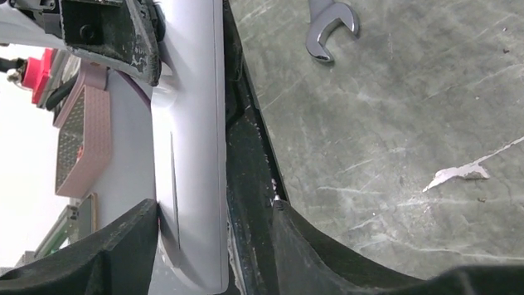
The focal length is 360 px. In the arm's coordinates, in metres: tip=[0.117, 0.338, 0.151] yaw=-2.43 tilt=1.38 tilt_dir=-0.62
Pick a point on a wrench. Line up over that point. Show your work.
Wrench: pixel (330, 12)
Where the gripper would land: (214, 206)
Error right in the image: about -0.009 m (measured parallel to the ground, though from here the point appears right of the landing spot)
Error up in the image: about 0.190 m
Image right, in the arm's axes = (cos(yaw), sin(yaw)) = (cos(-2.43), sin(-2.43)) = (-0.757, -0.653)
Image up, in the arm's axes = (-sin(yaw), cos(yaw)) = (0.653, -0.757)
Move = error right * image right + error up * image up = -0.009 * (-0.757, -0.653) + 0.190 * (0.653, -0.757) = (0.131, -0.138) m
Goal = tip + move = (0.117, 0.338) + (0.131, -0.138) = (0.248, 0.200) m
Distance to move = sqrt(0.131^2 + (-0.138)^2) = 0.190 m
Already lined up (within 0.02 m)? 0.190 >= 0.02, so no
